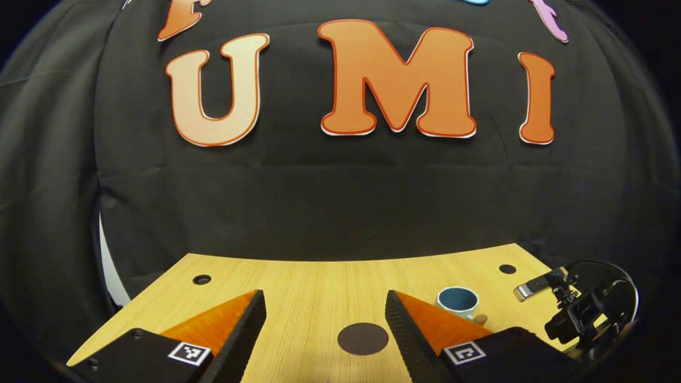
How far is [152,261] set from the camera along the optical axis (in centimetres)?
70.3

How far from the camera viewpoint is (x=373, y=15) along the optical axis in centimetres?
42.5

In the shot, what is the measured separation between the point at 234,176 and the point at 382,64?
1.575 ft

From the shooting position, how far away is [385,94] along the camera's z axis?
475 millimetres

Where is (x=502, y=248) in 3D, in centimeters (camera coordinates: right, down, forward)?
(51.4, 20.2, 60.3)

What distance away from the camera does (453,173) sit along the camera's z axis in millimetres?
537

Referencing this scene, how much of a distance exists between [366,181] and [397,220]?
14.2 centimetres

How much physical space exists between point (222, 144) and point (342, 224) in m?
0.39

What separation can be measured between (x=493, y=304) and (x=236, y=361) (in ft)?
1.74

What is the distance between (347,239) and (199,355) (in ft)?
1.85

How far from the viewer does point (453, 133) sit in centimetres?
49.8

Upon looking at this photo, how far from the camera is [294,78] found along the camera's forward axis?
0.48 m

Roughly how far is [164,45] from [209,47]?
0.759 ft

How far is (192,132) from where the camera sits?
54.9 centimetres

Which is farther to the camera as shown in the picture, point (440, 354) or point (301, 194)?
point (301, 194)

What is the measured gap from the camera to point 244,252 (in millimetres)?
660

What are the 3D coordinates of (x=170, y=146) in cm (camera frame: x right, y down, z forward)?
(-51.0, -15.7, 57.5)

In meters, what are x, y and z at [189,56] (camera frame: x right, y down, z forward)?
(-0.435, -0.456, 0.485)

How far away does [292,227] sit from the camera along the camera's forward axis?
0.61m

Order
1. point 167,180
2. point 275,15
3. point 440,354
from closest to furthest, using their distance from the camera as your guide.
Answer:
point 440,354
point 275,15
point 167,180

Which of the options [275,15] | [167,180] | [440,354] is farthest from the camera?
[167,180]

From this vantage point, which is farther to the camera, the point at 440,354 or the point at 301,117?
the point at 301,117

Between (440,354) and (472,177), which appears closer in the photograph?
(440,354)
